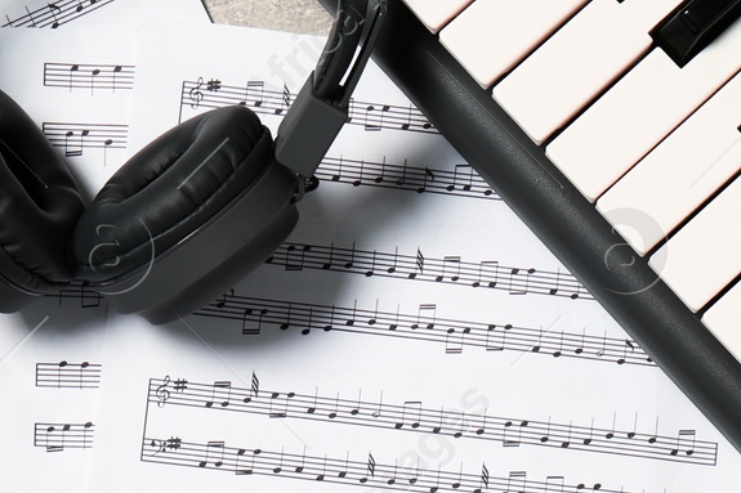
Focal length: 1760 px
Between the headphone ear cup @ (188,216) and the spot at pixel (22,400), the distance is 3.9 in.
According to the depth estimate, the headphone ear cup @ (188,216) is 20.5 in from the camera.
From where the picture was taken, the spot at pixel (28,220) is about 21.0 in away.
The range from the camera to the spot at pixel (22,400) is 22.9 in.
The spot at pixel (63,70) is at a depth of 22.9 in.
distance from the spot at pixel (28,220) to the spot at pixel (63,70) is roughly 3.0 in
